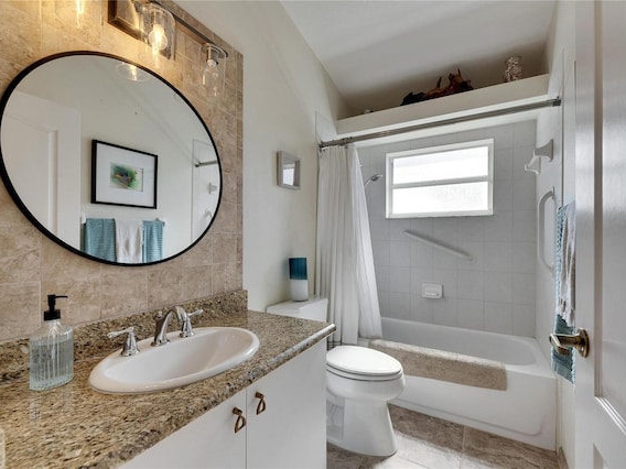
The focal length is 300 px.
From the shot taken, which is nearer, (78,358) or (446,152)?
(78,358)

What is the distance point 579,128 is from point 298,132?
1.65 metres

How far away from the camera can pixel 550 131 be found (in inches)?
70.1

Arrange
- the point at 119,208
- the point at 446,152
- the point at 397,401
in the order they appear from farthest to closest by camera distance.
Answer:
1. the point at 446,152
2. the point at 397,401
3. the point at 119,208

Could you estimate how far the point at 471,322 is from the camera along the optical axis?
2.55 m

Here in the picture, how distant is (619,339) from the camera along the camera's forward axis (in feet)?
1.76

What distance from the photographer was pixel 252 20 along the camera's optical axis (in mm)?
1734

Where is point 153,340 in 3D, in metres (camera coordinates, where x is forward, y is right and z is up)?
(1.04, -0.55, -0.37)

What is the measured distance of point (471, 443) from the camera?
172 cm

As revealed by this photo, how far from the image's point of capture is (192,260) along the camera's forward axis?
52.9 inches

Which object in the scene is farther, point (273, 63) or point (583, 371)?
point (273, 63)

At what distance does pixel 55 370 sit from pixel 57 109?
2.54 feet

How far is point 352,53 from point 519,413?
271 cm

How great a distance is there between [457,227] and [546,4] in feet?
5.19

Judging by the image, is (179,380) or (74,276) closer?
(179,380)

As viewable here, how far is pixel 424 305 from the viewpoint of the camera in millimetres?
2748

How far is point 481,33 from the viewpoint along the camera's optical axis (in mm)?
1996

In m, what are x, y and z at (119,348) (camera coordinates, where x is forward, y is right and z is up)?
(1.06, -0.68, -0.40)

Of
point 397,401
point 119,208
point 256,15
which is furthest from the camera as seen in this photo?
point 397,401

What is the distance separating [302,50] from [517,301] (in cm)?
259

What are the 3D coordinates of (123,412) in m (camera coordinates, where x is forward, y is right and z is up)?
(0.67, -0.42, -0.39)

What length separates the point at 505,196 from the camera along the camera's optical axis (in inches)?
95.5

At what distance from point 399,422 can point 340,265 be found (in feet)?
3.62
